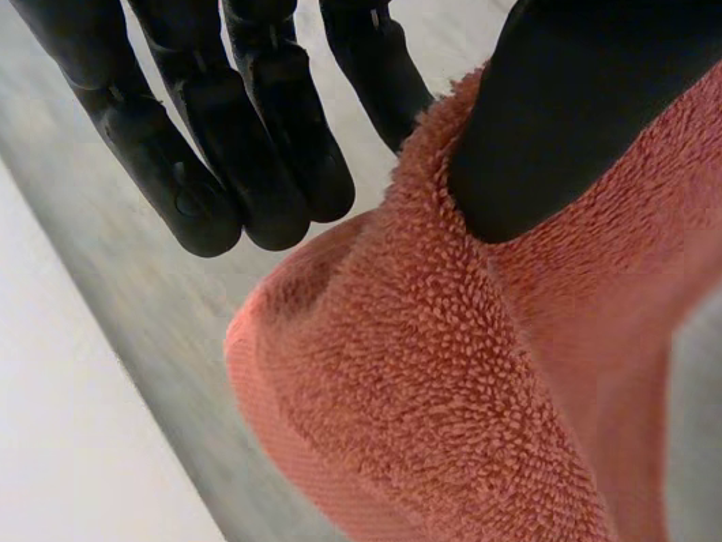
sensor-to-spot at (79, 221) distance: 23.2 inches
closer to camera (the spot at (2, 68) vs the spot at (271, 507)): the spot at (271, 507)
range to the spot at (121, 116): 4.5 inches
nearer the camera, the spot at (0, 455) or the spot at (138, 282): the spot at (0, 455)
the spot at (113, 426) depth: 20.6 inches
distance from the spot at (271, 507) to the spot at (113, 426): 7.0 inches
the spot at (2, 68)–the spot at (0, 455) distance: 18.7 inches
